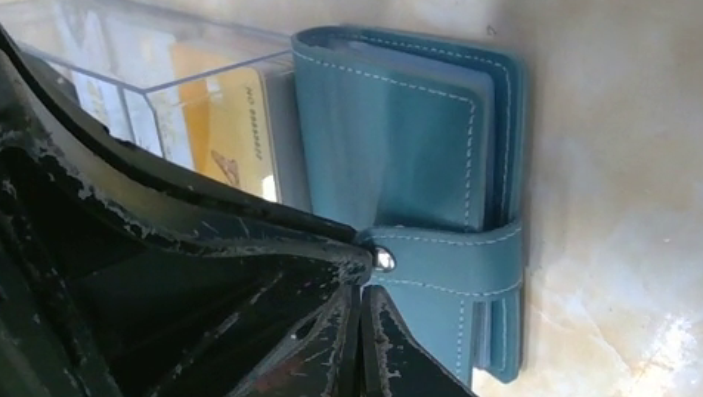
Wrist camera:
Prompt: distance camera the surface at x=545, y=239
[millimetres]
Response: 171 mm.

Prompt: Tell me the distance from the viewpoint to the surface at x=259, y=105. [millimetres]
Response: 201 mm.

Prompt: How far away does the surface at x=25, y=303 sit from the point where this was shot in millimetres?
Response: 90 mm.

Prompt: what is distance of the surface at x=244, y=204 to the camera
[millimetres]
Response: 156 mm.

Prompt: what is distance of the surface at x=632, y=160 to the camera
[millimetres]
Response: 144 mm.

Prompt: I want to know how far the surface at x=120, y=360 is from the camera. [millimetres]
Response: 140 mm.

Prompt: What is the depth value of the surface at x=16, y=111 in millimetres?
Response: 87 mm.

